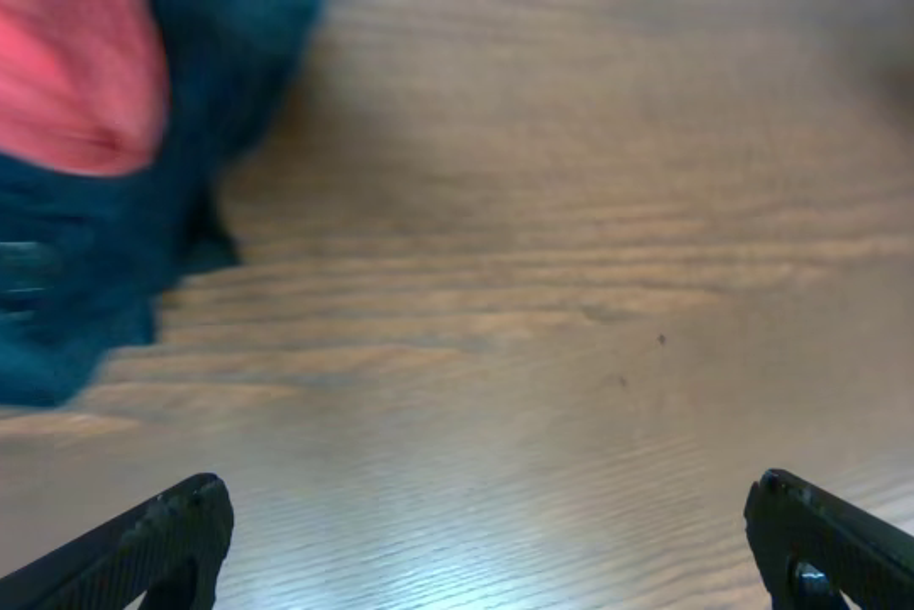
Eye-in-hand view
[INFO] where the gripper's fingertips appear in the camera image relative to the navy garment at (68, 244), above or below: Below.
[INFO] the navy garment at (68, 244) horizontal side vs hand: Left.
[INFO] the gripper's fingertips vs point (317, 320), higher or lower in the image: Lower.
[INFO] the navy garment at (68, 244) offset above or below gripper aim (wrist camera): Up by 1.0 cm.
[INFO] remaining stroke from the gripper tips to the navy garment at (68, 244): 10.3 cm.
